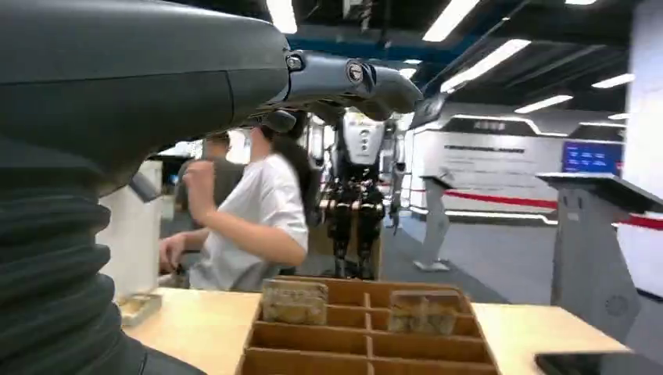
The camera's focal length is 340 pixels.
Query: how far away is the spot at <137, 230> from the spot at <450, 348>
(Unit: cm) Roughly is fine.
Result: approx 49 cm
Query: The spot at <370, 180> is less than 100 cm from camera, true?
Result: Nope.
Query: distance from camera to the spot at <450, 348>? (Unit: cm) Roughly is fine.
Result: It's 25 cm away.
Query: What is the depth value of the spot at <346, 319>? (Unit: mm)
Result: Looks like 272 mm.
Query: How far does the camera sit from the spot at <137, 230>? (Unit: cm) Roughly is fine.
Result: 53 cm.
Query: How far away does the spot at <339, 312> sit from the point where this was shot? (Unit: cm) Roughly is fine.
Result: Depth: 27 cm.
